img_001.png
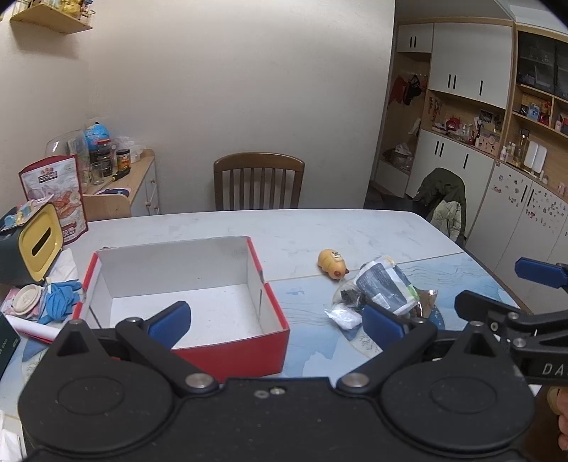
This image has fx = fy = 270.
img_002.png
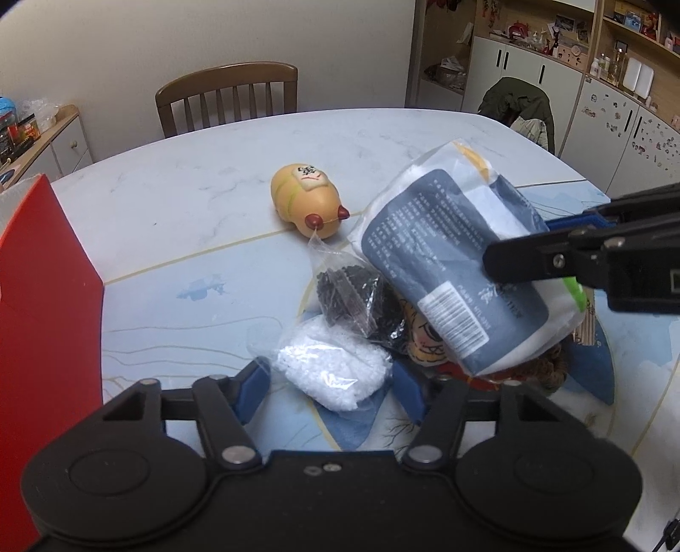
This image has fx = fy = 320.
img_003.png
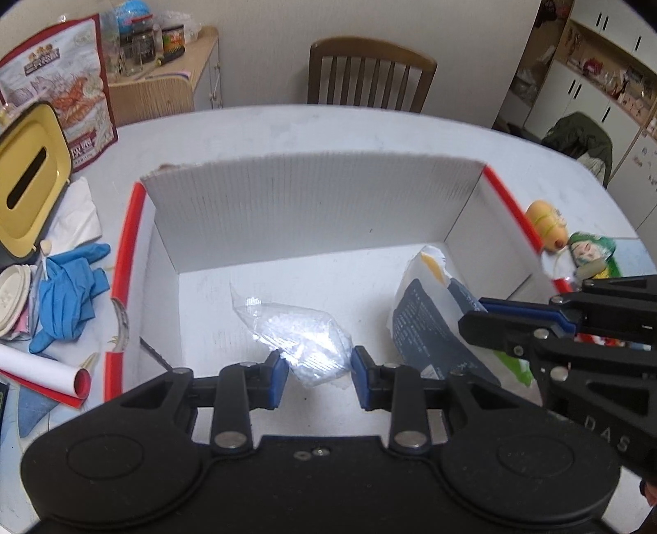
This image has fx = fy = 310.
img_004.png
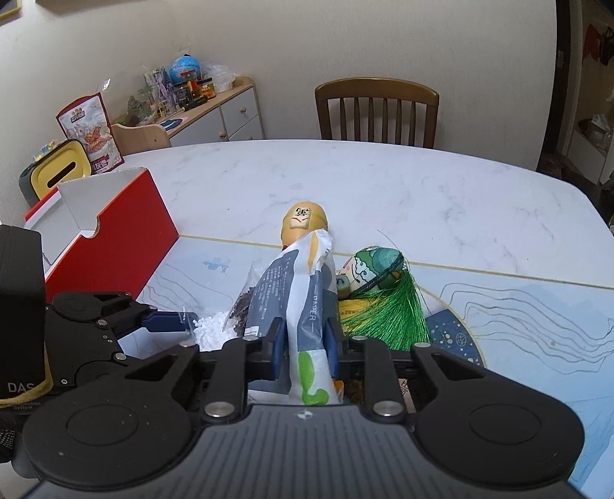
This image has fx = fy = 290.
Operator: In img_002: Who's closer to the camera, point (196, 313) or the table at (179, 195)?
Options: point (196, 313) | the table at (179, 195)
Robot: point (196, 313)
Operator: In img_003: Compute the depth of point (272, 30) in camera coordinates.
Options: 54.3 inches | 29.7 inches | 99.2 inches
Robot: 29.7 inches
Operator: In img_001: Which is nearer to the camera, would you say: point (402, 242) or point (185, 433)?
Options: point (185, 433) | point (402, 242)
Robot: point (185, 433)
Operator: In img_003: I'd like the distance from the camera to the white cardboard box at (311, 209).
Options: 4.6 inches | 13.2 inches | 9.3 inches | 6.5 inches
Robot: 9.3 inches
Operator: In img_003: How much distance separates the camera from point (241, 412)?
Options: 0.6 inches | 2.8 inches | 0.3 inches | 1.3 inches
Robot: 2.8 inches
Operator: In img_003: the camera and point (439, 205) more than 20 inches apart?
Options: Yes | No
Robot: No
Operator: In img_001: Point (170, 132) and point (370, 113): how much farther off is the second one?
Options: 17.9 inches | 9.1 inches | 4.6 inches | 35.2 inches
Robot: 9.1 inches
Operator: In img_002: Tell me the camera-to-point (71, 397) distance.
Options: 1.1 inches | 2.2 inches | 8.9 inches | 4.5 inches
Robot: 4.5 inches
